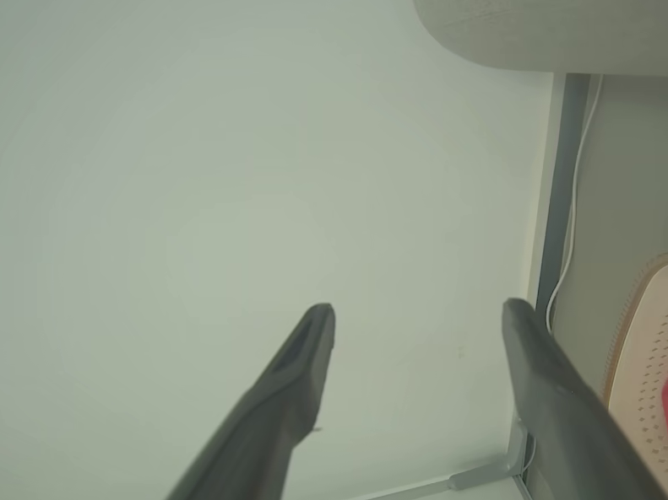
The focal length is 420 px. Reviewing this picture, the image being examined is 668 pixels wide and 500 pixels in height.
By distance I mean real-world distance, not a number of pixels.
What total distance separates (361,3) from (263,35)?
0.143 metres

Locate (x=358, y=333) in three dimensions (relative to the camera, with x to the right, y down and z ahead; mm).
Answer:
(47, 164, 811)

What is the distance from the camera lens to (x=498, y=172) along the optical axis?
0.709 m

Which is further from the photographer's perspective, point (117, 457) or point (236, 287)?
point (117, 457)

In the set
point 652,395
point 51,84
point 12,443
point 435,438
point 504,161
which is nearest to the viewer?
point 652,395

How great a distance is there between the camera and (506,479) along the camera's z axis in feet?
3.158

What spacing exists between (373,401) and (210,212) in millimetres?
512

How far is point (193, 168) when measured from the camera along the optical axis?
66.2 cm

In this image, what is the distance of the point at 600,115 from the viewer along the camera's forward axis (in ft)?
2.057

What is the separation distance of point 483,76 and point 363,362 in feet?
1.877

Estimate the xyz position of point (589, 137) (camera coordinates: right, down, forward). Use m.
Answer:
(0.441, -0.199, 0.662)

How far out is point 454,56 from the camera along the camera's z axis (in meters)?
0.625

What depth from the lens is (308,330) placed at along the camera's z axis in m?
0.100

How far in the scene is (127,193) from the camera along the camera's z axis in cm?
66.6

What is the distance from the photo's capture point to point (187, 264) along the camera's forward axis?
0.719m

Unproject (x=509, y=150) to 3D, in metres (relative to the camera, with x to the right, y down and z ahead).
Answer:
(0.306, -0.177, 0.696)

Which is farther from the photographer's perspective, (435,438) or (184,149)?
(435,438)

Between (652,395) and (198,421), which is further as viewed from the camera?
(198,421)

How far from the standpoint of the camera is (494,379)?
905mm

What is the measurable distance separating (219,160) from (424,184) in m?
0.323

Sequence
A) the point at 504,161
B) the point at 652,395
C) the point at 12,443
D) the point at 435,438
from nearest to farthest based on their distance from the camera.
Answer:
the point at 652,395 → the point at 504,161 → the point at 12,443 → the point at 435,438

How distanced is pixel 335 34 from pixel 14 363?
72.7 centimetres

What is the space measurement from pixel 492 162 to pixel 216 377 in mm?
640
